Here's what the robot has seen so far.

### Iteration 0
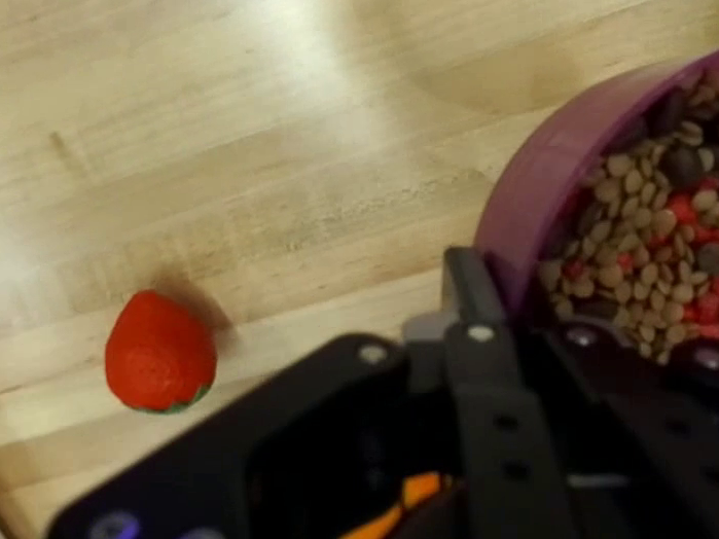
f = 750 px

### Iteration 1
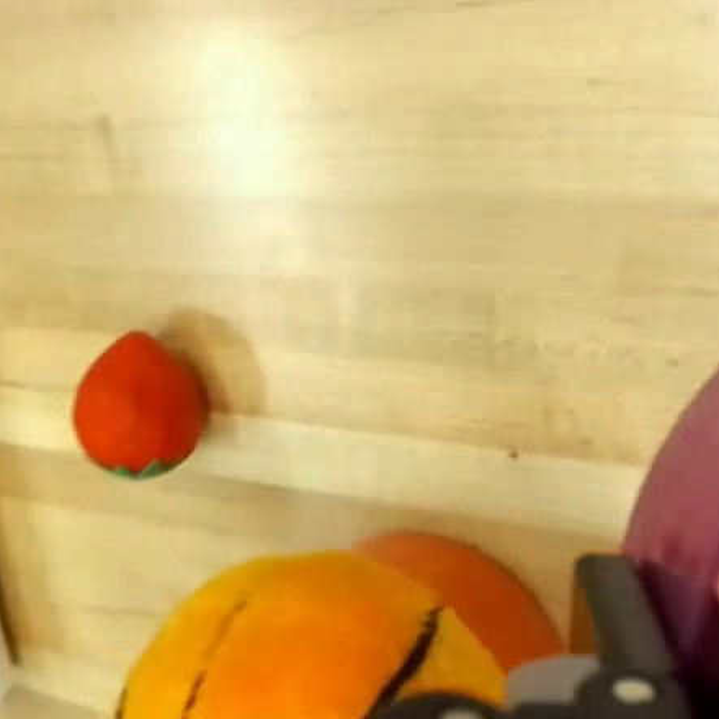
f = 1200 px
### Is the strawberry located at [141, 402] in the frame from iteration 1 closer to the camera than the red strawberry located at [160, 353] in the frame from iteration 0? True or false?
false

